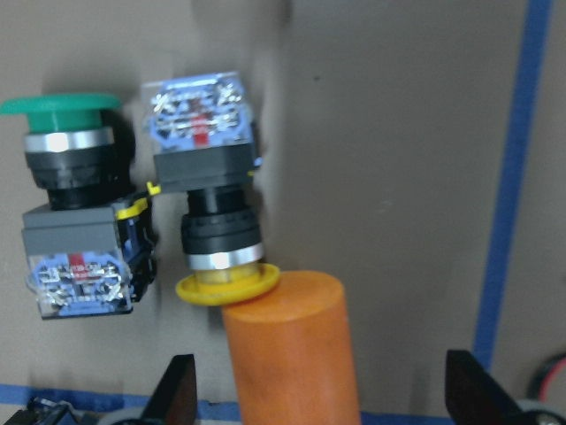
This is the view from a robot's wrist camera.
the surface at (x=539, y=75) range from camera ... 164 millimetres
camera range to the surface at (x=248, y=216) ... 143 millimetres
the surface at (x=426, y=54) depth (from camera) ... 161 millimetres
